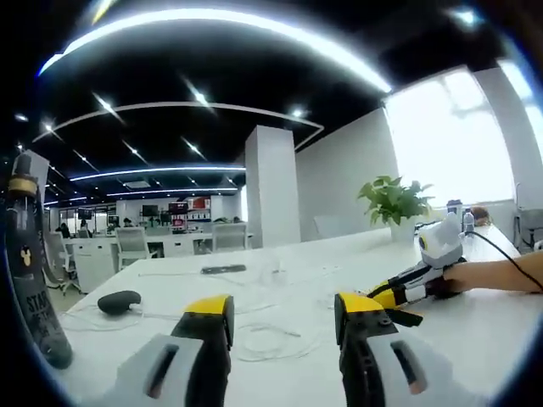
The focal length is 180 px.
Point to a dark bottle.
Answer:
[30, 271]

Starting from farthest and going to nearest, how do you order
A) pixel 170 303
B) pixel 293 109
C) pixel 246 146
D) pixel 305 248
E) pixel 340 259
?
pixel 246 146 → pixel 293 109 → pixel 305 248 → pixel 340 259 → pixel 170 303

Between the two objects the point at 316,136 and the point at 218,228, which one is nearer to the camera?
the point at 218,228

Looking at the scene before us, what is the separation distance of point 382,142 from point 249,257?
2.45 m

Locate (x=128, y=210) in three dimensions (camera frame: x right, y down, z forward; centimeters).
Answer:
(-456.6, -10.5, 395.2)

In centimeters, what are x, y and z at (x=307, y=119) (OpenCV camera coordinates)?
(47.4, -166.4, 280.5)

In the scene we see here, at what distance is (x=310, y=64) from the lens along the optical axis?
65.64 inches

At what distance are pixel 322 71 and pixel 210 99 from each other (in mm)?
1692

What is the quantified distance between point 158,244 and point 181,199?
3368 millimetres

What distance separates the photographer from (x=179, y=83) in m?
1.73

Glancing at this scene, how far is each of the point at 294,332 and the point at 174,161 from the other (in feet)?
16.59

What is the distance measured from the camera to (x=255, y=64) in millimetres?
1674

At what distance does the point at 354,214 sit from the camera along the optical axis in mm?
2597

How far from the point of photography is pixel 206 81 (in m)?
1.83

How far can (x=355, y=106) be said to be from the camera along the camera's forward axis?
235.1cm

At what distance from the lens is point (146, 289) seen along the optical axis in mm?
294

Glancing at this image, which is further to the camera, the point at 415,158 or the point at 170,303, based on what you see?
the point at 415,158

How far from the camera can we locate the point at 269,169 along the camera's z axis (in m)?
2.78

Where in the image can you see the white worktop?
(475, 339)

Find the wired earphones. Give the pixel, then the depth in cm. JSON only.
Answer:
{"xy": [276, 341], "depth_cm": 18.3}
